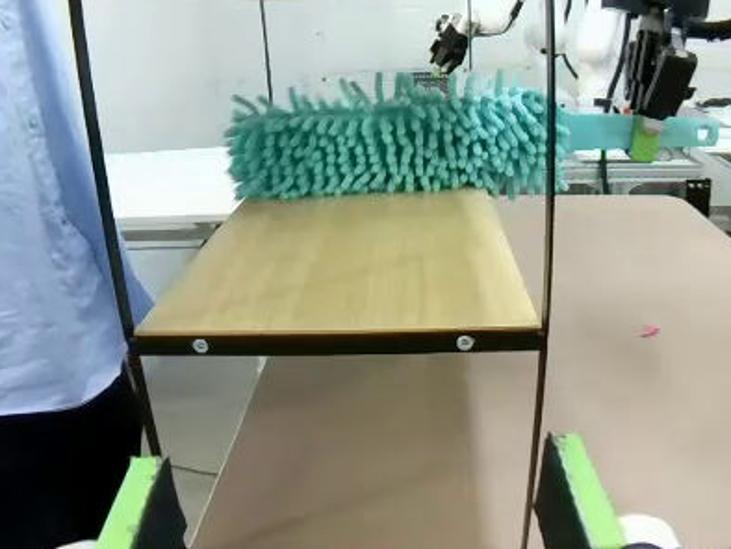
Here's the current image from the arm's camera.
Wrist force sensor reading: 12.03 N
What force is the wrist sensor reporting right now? 12.03 N
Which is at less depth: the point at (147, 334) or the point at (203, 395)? the point at (147, 334)
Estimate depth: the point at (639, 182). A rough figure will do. approximately 1917 millimeters
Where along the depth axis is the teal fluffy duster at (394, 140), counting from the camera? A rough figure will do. approximately 503 millimeters
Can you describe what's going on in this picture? A fluffy teal duster is resting on a wooden shelf with a thin black frame, and a robot gripper with green tips appears to be holding its handle at the right. A person in a light blue shirt stands on the left, partly out of view. Behind the shelf are tables, more robotic equipment and a pale wall.
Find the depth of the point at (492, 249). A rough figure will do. approximately 395 millimeters
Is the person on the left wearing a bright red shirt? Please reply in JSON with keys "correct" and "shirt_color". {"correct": false, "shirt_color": "light blue"}
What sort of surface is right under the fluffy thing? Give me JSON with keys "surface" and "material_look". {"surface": "shelf board in a black frame", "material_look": "light wood"}
